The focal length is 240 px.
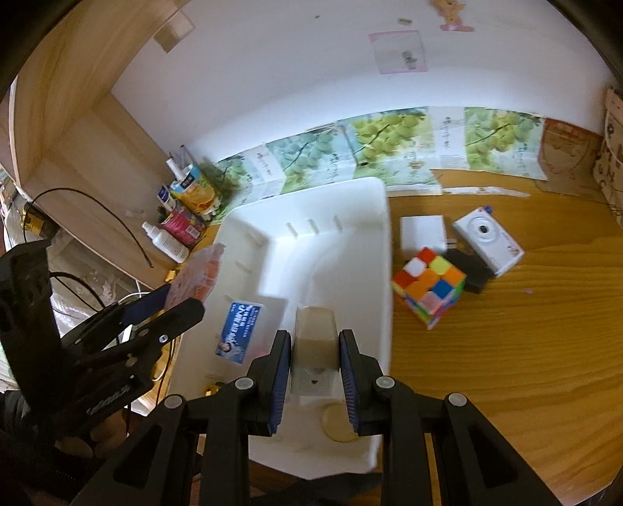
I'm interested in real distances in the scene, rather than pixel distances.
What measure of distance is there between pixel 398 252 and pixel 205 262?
0.23 meters

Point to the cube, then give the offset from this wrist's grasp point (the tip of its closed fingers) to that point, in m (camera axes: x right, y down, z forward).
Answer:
(428, 288), offset (0.107, -0.024, 0.081)

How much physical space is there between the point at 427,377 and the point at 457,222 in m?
0.19

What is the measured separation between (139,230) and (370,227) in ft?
1.57

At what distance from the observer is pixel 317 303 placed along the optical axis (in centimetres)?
31.4

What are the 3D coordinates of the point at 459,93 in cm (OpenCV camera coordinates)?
(21.7, -27.2, 23.3)

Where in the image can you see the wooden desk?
(526,350)

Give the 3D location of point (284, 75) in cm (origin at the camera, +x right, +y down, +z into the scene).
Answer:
(-4.9, -31.6, 28.1)

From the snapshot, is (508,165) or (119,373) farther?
(508,165)

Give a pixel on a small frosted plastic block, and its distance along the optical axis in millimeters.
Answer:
[314, 343], 108 millimeters

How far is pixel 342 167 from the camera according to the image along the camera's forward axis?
433 millimetres

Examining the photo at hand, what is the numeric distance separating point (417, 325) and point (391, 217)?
0.16m

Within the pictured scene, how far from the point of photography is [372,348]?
25.6cm

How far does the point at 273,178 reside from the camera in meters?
0.50

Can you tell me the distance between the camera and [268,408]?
0.07m

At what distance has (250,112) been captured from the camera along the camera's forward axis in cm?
35.4

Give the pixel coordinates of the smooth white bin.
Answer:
[384, 218]

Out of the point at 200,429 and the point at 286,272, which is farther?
the point at 286,272

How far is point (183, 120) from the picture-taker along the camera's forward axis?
37.3 centimetres

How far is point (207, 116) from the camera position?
0.37 meters
